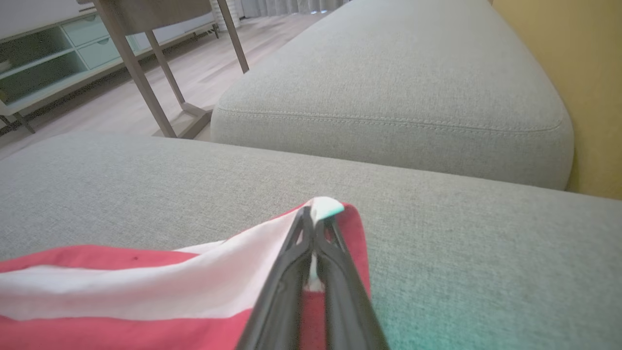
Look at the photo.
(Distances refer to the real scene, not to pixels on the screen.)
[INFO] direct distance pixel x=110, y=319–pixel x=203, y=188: 109 millimeters.
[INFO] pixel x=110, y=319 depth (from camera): 100 millimeters.
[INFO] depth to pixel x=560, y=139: 272 millimeters.
